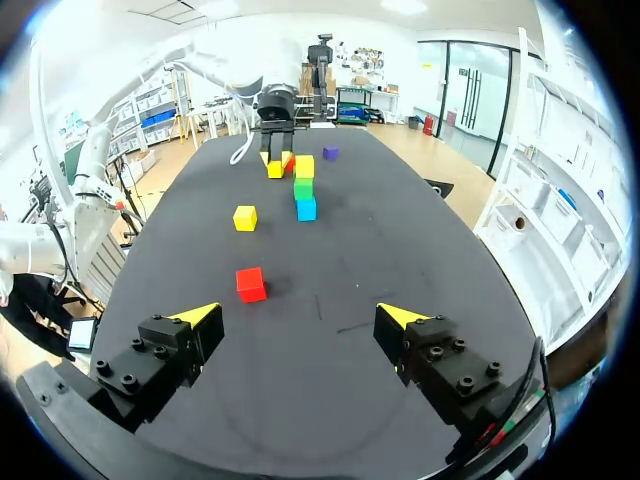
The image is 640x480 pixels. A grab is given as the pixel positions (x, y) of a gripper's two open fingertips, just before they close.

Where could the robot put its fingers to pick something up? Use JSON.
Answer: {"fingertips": [[233, 292], [273, 285]]}

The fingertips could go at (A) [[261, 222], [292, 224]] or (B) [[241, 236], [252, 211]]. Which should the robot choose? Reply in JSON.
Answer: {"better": "B", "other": "misses"}

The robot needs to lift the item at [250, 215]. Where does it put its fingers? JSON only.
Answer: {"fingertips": [[232, 222], [261, 223]]}

